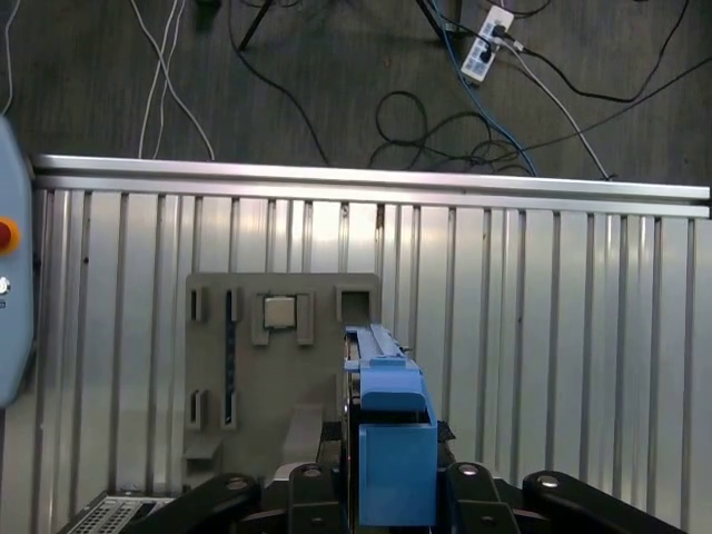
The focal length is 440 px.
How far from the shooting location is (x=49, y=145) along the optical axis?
1.303m

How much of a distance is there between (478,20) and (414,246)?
3.814ft

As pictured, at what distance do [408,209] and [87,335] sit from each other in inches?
14.80

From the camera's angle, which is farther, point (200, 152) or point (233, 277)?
point (200, 152)

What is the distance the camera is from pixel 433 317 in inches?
19.30

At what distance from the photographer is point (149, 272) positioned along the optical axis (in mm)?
478

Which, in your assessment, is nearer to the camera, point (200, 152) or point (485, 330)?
point (485, 330)

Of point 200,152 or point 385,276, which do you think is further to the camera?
point 200,152

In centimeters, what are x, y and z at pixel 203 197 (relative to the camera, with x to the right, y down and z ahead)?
(-16.5, -8.2, 48.4)

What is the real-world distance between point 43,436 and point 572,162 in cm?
146.0

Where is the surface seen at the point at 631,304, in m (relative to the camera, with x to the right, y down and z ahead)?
(0.317, 0.037, 0.500)

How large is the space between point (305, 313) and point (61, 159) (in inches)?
12.39

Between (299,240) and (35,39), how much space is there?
138.3 centimetres

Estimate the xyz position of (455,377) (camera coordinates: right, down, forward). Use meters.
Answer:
(0.113, 0.117, 0.489)

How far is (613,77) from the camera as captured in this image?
1391 millimetres

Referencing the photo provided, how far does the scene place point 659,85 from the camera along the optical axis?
4.592 feet

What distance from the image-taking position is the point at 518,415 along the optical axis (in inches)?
19.33

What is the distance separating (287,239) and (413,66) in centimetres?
107.3

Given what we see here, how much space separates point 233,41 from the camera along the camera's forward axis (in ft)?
4.345

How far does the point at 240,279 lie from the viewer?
47.1 cm

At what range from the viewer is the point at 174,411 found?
475 millimetres
